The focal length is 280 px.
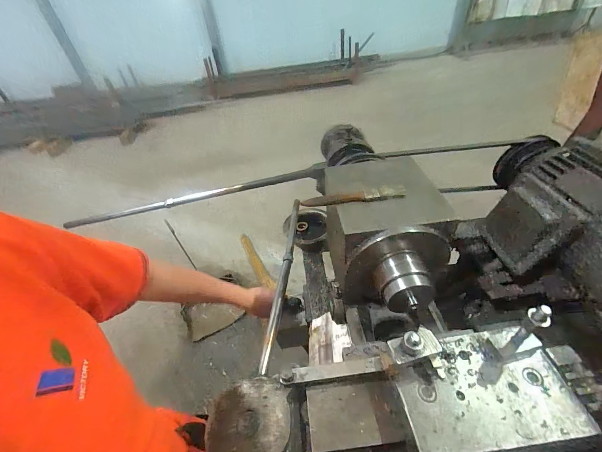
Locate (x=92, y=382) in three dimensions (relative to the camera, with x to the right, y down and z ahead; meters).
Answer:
(-0.178, 0.134, 0.236)

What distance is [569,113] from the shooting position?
0.725 meters

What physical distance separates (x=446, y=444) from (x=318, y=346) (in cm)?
30.0

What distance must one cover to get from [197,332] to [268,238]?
34.95 inches

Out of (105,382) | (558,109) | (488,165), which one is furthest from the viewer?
(558,109)

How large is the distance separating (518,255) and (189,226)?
1727 millimetres

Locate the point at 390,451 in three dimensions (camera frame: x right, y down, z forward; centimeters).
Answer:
(10.3, 25.9, 31.6)

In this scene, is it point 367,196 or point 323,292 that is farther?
point 323,292

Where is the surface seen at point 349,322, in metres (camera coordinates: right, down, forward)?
(0.080, 0.160, 0.460)

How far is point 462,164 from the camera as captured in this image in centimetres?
64.6

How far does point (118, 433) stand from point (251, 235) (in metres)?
1.903

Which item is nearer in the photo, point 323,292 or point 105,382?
point 105,382

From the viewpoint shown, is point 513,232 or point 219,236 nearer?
point 513,232

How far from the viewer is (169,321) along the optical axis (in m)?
1.401

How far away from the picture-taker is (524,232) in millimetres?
449

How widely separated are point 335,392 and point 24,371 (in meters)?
0.307

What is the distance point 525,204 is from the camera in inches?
17.99

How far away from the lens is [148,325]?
4.493ft

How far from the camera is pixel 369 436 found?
1.040 feet

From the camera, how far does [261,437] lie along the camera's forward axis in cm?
31.5

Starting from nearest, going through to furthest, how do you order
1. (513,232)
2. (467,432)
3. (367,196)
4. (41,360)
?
1. (41,360)
2. (467,432)
3. (367,196)
4. (513,232)

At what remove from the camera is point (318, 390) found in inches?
14.01

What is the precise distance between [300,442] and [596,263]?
1.604 ft
